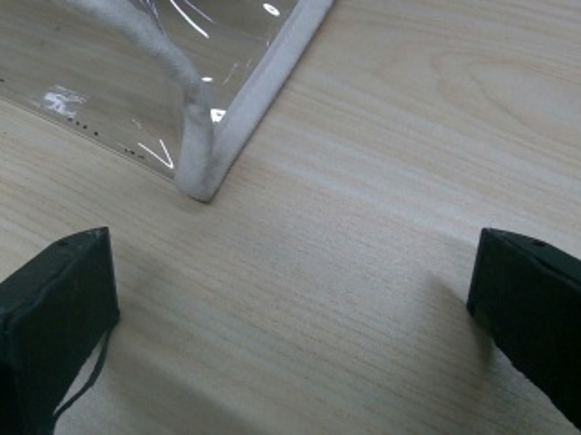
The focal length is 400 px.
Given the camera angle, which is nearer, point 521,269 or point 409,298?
point 521,269

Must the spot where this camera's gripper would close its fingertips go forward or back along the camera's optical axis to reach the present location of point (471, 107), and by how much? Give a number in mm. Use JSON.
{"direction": "forward", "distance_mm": 24}

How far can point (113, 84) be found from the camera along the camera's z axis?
0.132 m

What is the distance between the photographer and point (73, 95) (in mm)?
129

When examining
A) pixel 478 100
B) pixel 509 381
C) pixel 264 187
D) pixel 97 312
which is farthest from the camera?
pixel 478 100

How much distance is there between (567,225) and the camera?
11.8 cm

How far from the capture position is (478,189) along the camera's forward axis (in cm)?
12.2

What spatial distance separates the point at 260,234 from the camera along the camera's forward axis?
0.110m

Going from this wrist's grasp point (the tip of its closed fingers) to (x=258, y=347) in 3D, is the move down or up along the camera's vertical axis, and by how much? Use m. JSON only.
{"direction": "down", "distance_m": 0.023}

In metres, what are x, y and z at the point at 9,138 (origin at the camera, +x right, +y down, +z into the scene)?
(-0.090, -0.026, 0.118)

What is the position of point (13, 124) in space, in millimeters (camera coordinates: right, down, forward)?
(-91, -31, 121)

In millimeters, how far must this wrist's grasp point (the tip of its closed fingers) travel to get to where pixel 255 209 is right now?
14

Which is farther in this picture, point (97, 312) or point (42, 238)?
point (42, 238)

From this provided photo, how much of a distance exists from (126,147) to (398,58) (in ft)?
0.330

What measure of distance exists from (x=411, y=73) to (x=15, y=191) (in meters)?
0.135

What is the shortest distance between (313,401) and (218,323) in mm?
29

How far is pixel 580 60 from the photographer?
0.151 meters

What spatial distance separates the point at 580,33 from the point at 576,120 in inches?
1.76

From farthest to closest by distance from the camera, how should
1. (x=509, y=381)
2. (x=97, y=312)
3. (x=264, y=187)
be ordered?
(x=264, y=187)
(x=509, y=381)
(x=97, y=312)

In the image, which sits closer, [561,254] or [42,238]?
[561,254]

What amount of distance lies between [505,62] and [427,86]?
0.106 feet

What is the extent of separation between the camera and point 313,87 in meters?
0.137

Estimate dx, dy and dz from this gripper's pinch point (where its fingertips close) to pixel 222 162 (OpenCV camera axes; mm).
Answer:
(-19, -25, 7)

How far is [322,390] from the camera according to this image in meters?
0.092

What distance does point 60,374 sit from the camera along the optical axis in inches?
2.45

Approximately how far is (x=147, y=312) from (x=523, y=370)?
0.271ft

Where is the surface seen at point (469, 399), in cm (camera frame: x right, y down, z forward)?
(4.1, 4.2, 9.4)
